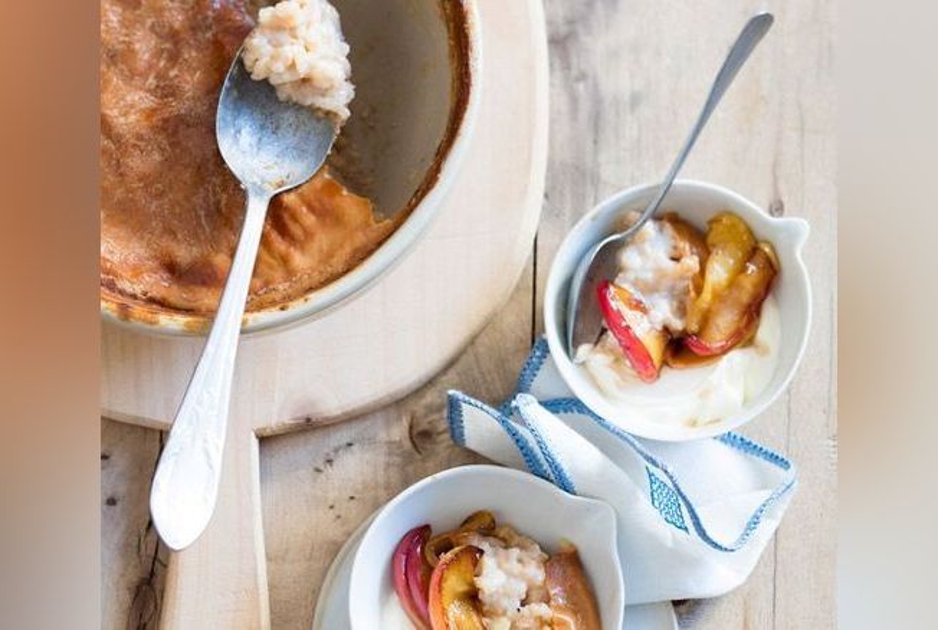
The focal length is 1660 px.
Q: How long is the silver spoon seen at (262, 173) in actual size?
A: 19.7 cm
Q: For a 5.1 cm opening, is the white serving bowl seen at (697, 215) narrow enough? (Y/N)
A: N
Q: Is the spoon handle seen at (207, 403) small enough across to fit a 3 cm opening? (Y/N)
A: Y
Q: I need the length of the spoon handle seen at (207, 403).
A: 15.1 cm
